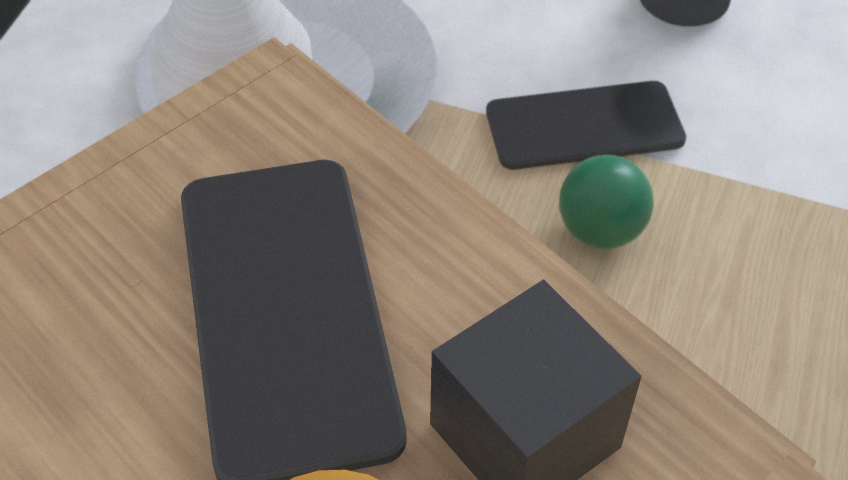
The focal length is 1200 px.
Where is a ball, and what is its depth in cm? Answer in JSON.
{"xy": [606, 201], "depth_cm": 81.4}
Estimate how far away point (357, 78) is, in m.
0.962
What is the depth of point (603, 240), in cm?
82.8
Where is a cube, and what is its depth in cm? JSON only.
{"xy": [531, 392], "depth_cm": 39.0}
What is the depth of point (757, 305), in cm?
83.3
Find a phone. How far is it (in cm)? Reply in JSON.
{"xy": [288, 325], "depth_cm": 45.5}
